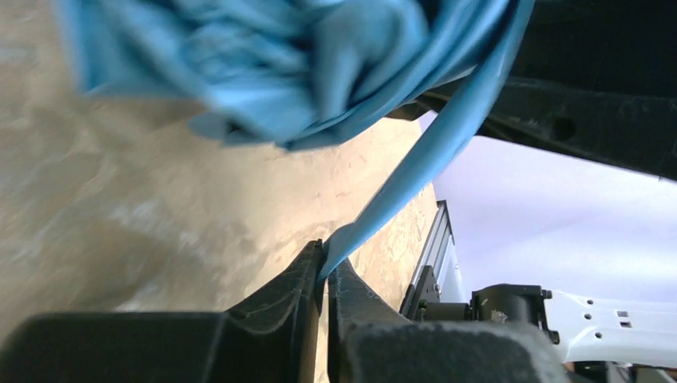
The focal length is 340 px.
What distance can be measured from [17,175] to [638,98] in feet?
0.652

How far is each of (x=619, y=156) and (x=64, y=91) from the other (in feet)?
0.643

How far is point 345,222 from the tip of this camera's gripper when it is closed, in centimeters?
17.3

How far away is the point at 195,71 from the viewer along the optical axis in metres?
0.060

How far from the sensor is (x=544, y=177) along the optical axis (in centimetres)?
59.7

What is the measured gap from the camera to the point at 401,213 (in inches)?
18.40

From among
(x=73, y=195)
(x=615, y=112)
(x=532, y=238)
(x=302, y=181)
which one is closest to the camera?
(x=615, y=112)

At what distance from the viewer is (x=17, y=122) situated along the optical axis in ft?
0.383

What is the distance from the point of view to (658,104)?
0.317 ft

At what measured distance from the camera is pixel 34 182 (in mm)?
119

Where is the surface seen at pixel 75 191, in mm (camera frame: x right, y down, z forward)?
(-102, -1, 129)

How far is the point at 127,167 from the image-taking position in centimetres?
14.8

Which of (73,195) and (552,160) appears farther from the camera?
(552,160)

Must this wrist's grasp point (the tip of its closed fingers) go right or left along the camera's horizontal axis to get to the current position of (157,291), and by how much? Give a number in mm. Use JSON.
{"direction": "left", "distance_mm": 76}

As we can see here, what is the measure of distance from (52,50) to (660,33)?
0.213 m

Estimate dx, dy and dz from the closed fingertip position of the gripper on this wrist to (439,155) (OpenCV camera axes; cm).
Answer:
(3.4, -3.5, -5.6)

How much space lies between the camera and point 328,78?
0.070m

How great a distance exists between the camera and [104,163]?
14.0cm

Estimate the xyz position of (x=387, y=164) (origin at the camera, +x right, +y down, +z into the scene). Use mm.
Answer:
(56, -38, 442)

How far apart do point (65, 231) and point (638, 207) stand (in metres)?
0.726

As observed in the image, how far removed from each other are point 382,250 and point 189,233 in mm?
257

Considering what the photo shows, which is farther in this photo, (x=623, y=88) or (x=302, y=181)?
(x=302, y=181)

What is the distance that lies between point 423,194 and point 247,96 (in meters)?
0.544

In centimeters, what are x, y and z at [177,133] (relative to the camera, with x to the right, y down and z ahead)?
(-8.4, -3.1, 17.2)

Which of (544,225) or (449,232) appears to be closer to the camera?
(544,225)

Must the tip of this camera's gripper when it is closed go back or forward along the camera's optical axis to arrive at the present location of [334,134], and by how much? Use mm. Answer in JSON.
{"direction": "back", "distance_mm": 52}

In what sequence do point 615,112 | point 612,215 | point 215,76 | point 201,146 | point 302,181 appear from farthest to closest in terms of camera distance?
point 612,215, point 302,181, point 201,146, point 615,112, point 215,76
